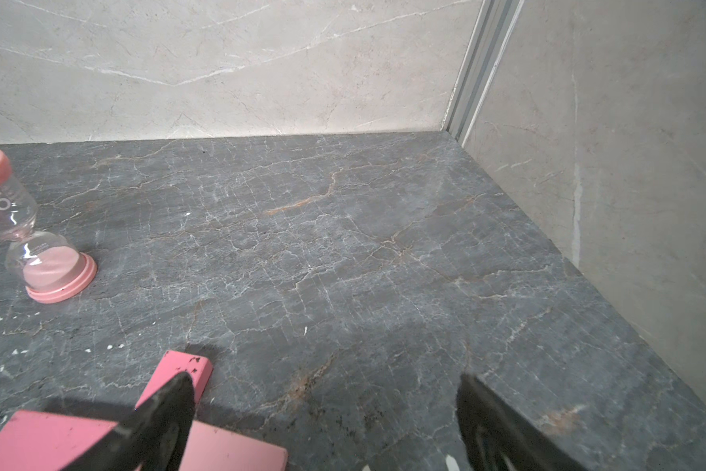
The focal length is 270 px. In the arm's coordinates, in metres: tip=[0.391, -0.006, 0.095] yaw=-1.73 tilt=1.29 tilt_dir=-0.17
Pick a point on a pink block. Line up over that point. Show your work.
Pink block: at (175, 363)
Where the gripper would land: (324, 443)
Offset right in the image ≈ -0.094 m
Offset up in the image ≈ 0.034 m
Image right, in the arm's axes = (cos(yaw), sin(yaw)) = (cos(-1.73), sin(-1.73)) = (-0.159, -0.987)
Image up, in the arm's axes = (-sin(yaw), cos(yaw)) = (0.987, -0.159)
Move = offset right * image right + offset up * image up = -0.094 * (-0.159, -0.987) + 0.034 * (0.987, -0.159) = (0.049, 0.087) m
Target = tip + move = (0.391, -0.006) + (0.049, 0.087) = (0.440, 0.081) m
Length of the move = sqrt(0.049^2 + 0.087^2) = 0.100 m
Lined up already (within 0.02 m)? 0.100 >= 0.02, so no
